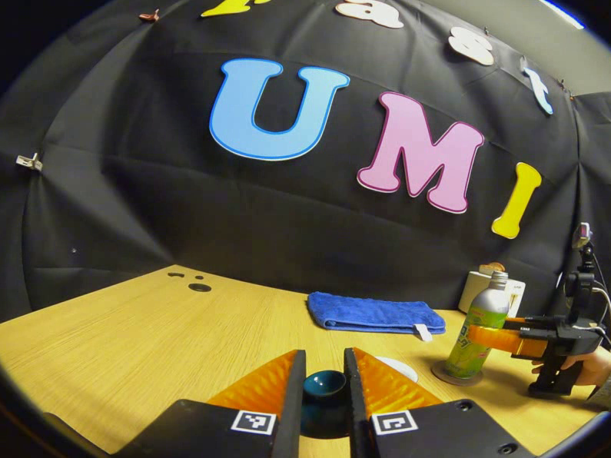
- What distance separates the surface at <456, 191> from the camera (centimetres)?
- 64 centimetres.
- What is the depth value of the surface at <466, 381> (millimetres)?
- 240 millimetres.
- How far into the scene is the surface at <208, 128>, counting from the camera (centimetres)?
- 56 centimetres.
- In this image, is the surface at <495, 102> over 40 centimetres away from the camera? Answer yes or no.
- Yes.
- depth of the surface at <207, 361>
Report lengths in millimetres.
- 248 millimetres.
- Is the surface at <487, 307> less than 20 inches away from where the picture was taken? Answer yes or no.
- Yes.
